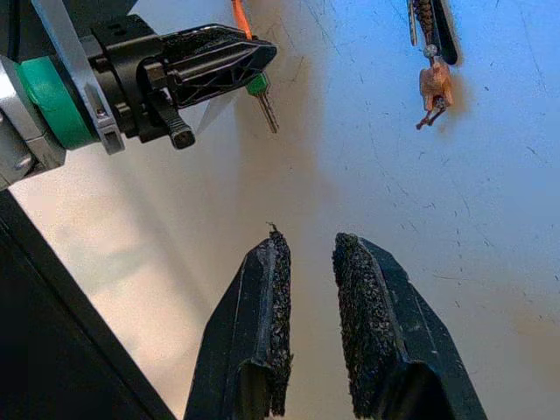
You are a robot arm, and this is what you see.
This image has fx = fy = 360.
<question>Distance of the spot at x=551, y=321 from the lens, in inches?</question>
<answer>7.5 in.</answer>
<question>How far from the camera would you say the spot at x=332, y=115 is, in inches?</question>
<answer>9.3 in.</answer>
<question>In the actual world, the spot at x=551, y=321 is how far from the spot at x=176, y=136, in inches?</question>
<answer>9.0 in.</answer>
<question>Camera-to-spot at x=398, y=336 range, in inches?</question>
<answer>2.7 in.</answer>
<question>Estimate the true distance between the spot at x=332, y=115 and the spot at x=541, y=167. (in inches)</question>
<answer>4.8 in.</answer>
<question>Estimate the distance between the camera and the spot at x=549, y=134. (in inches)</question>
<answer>6.0 in.</answer>
